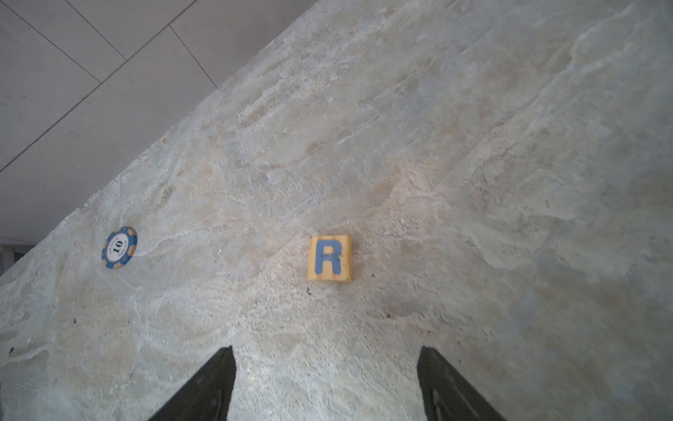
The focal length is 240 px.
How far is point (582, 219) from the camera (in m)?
0.15
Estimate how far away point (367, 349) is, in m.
0.16
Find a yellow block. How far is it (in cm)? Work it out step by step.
Position in the image: (330, 256)
Endpoints: (308, 258), (351, 258)
Apparent size = 351 − 308 = 43 px
Actual size ≈ 3.1 cm
Distance from the camera = focal length × actual size ÷ apparent size = 240 × 3.1 ÷ 43 = 17.3 cm
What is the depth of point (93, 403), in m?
0.20
